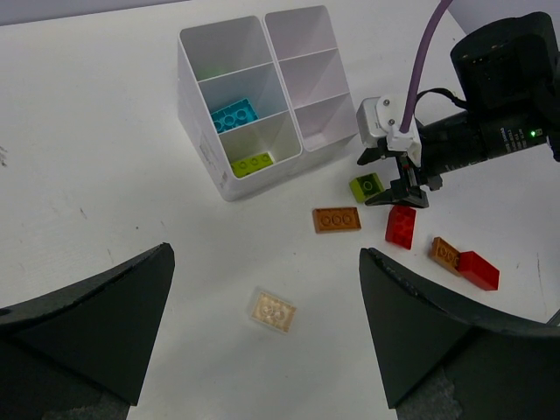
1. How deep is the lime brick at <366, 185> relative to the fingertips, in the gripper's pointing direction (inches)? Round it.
about 10 in
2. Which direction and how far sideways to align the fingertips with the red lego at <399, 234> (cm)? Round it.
17 cm to the right
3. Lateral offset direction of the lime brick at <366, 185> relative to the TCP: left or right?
right
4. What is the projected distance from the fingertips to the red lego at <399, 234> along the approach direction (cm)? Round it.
about 20 cm
